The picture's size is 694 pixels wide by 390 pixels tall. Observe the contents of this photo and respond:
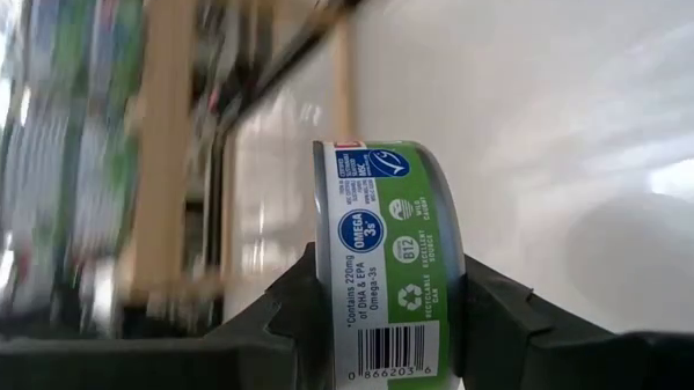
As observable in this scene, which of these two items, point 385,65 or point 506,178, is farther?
point 385,65

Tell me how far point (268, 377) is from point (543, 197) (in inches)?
7.27

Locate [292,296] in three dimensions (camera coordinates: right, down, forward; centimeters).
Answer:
(-1.1, 2.0, 7.3)

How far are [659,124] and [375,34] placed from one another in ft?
0.78

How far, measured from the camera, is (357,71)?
35.5cm

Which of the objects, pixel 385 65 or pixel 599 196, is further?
pixel 385 65

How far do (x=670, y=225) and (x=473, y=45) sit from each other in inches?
6.01

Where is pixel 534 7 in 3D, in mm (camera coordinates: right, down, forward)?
(106, -106, 209)

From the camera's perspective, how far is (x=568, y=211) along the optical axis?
0.18m

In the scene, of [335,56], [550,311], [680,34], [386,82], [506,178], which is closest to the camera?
[550,311]

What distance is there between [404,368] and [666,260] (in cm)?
13.6

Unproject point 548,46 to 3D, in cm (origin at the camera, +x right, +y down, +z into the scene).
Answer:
(10.9, -8.0, 19.9)

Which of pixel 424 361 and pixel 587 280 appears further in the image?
pixel 587 280

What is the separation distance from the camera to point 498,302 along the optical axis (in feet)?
0.23

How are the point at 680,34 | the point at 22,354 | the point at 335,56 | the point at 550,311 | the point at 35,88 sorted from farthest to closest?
1. the point at 35,88
2. the point at 335,56
3. the point at 680,34
4. the point at 550,311
5. the point at 22,354

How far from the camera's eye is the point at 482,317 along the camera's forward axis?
0.08 meters

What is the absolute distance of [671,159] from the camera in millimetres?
151

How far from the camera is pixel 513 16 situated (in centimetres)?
22.0

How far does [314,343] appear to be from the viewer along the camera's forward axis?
0.257 ft

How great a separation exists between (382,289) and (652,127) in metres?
0.15

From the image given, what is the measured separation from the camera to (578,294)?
17.5 cm

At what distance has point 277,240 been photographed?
1.507ft

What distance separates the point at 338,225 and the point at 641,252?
0.15 m
